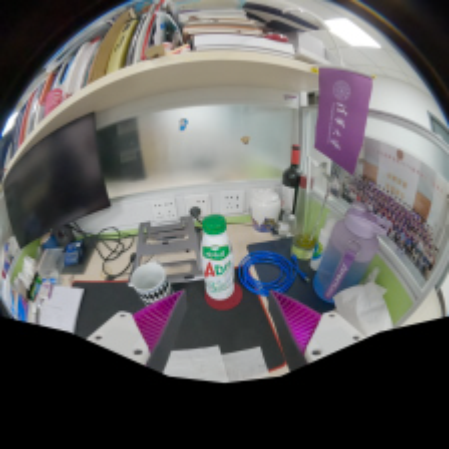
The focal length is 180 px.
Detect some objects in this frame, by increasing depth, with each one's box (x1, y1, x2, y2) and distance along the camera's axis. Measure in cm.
- purple water bottle: [313, 202, 389, 303], 24.8 cm
- white yogurt bottle: [200, 214, 235, 301], 28.2 cm
- black desk mat: [174, 281, 285, 369], 31.5 cm
- black desk mat: [72, 281, 144, 339], 34.8 cm
- white patterned mug: [128, 263, 172, 305], 36.5 cm
- red round coaster: [204, 285, 243, 311], 36.8 cm
- black desk mat: [247, 239, 335, 313], 37.5 cm
- blue coiled cable: [239, 251, 297, 297], 43.6 cm
- wine bottle: [281, 144, 301, 212], 51.8 cm

